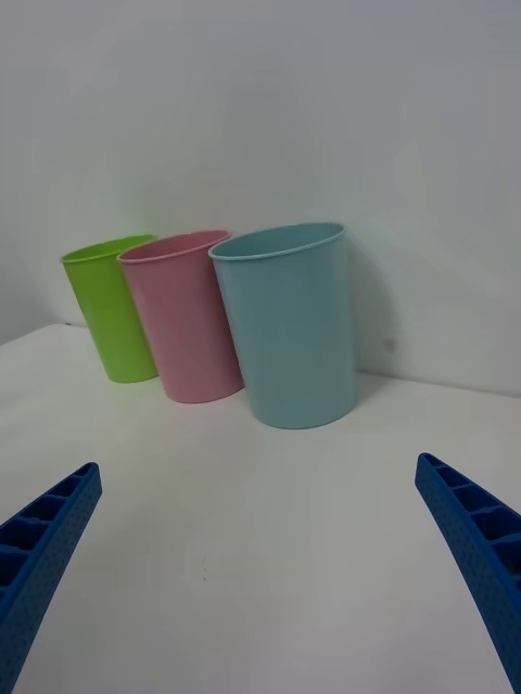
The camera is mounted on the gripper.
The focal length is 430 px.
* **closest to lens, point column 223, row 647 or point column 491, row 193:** point column 223, row 647
